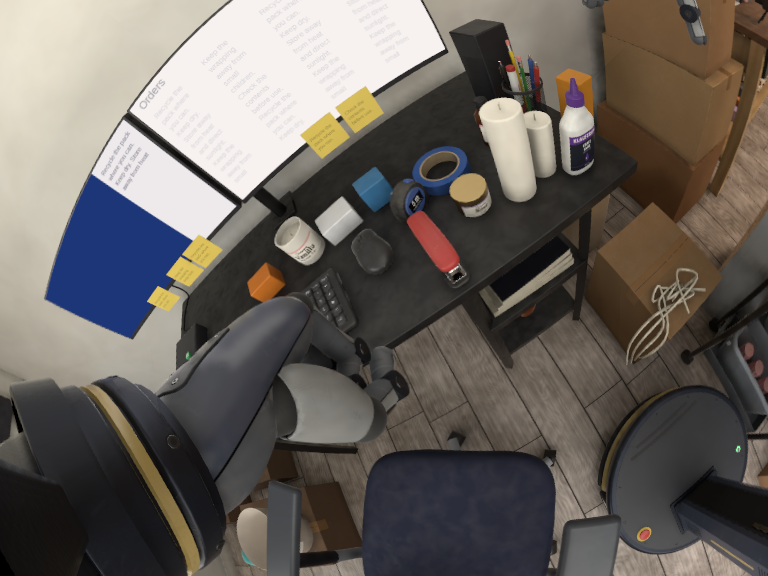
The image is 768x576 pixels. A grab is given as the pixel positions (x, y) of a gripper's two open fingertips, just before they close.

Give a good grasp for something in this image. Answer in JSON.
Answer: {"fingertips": [[358, 268], [391, 240]]}

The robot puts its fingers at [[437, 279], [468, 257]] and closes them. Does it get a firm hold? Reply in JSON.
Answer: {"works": false, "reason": "off_balance"}

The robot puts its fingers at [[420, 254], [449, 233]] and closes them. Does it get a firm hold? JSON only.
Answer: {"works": true}

